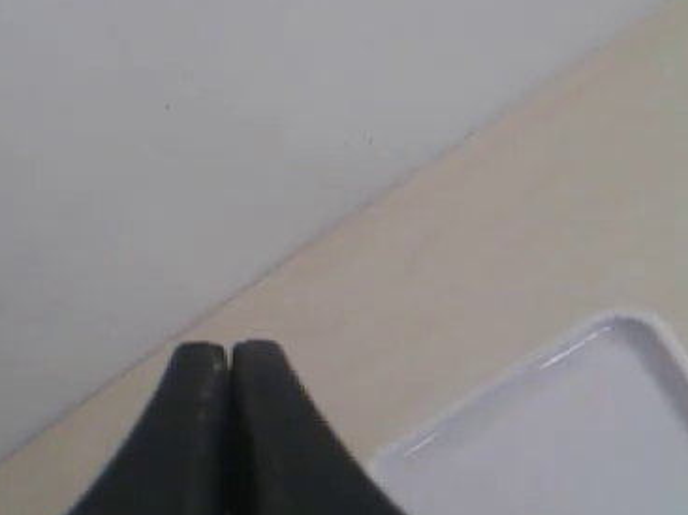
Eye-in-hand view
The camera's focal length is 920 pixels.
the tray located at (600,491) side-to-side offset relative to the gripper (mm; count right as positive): 166
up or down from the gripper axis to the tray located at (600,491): down
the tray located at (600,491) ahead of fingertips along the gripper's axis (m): 0.227
